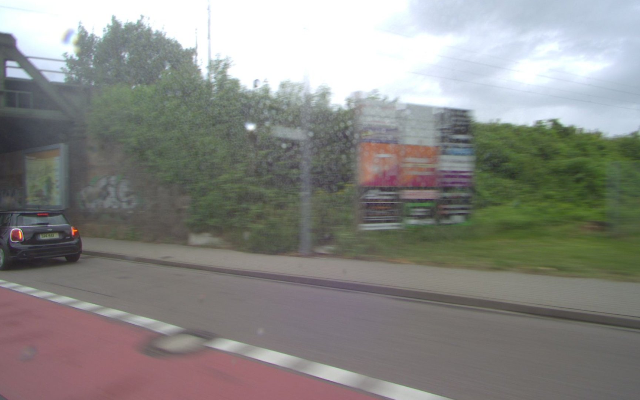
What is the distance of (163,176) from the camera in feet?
41.3

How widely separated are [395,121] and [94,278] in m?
8.09

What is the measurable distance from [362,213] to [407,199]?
1427mm

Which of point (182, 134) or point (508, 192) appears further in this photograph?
point (508, 192)

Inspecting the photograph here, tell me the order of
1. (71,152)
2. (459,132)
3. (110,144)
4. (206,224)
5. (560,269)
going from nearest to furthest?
1. (560,269)
2. (459,132)
3. (206,224)
4. (110,144)
5. (71,152)

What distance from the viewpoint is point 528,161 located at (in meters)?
21.0

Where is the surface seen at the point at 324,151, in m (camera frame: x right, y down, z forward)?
(0.19, -2.09, 16.37)

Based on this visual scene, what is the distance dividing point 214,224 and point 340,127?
8422 mm

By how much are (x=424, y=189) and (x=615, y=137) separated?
32.4 metres

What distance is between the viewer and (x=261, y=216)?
11382mm

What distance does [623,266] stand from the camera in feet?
23.8

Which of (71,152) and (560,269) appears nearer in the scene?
(560,269)

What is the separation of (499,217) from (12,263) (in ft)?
44.2

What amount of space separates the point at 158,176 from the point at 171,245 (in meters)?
2.38

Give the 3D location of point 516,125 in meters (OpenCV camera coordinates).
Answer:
(13.87, -5.07, 25.94)

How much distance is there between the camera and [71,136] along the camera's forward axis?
1953 centimetres

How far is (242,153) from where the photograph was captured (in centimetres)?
1426

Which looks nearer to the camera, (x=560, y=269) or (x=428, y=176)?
(x=560, y=269)

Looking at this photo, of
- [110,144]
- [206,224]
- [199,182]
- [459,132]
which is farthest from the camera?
[110,144]

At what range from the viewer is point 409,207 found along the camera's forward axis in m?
10.3

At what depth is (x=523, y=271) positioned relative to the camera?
7169mm

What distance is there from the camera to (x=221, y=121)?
16.3 meters

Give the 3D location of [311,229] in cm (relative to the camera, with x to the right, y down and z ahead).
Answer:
(-27, 88, 1107)
